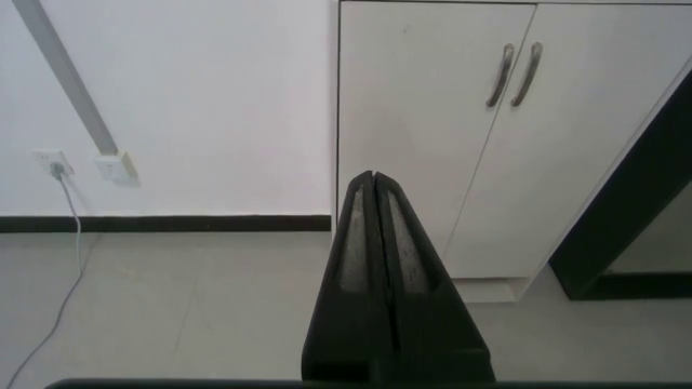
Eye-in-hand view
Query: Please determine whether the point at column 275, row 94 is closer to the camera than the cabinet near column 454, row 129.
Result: No.
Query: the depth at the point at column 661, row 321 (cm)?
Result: It's roughly 108.0 cm from the lens.
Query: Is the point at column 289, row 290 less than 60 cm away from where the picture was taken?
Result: No.
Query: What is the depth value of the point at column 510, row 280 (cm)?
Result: Around 110.0 cm.
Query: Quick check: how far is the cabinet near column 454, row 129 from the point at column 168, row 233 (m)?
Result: Around 1.048 m.
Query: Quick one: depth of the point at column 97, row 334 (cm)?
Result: Somewhere near 100.4 cm.
